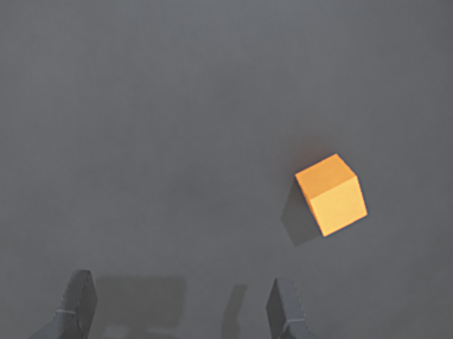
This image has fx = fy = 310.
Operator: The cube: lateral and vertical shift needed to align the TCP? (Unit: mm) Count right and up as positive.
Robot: (70, 41)
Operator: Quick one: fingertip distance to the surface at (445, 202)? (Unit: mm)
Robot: 191
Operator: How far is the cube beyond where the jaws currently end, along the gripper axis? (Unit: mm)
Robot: 22
